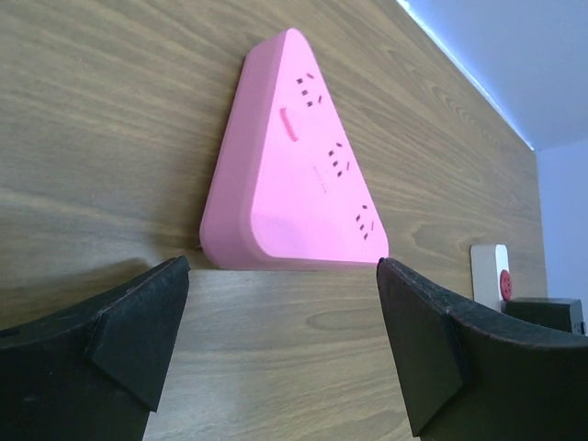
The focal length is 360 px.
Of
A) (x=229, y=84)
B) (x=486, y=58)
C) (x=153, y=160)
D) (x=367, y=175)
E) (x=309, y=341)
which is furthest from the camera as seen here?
(x=486, y=58)

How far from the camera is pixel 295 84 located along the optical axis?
18.3cm

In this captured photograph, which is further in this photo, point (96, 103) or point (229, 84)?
point (229, 84)

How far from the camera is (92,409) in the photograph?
0.082m

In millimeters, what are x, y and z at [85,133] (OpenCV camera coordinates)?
(-85, -37, 144)

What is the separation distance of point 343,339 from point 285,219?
0.127m

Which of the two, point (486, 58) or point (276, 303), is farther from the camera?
point (486, 58)

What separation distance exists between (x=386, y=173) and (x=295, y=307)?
0.498 feet

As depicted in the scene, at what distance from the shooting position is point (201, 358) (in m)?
0.170

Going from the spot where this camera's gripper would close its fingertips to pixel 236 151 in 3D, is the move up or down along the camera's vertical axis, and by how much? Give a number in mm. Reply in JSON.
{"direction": "up", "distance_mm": 49}

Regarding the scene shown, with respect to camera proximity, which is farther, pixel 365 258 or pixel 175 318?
pixel 365 258

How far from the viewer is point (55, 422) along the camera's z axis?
71mm

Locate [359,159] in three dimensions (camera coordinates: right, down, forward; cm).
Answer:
(4.9, -5.2, 28.1)

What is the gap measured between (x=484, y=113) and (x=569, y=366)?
56.6 cm

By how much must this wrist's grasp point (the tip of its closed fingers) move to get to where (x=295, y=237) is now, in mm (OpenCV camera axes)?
(5, -11, 9)

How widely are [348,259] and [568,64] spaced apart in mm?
515

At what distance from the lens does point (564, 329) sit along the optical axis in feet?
1.154

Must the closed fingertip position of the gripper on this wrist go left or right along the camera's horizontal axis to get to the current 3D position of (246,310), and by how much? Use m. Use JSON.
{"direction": "left", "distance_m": 0.021}

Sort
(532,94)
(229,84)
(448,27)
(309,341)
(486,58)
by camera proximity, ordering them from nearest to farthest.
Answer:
(229,84) → (309,341) → (448,27) → (486,58) → (532,94)

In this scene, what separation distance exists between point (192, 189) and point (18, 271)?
0.077 m

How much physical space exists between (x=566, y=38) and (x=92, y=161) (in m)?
0.553

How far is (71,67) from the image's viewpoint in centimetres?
14.2

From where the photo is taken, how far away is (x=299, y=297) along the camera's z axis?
22.1 centimetres

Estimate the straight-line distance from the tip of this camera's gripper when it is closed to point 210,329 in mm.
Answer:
56

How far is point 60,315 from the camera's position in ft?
0.290

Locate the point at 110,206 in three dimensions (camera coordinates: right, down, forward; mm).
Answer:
(-77, -8, 148)

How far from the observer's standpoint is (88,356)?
0.080 meters
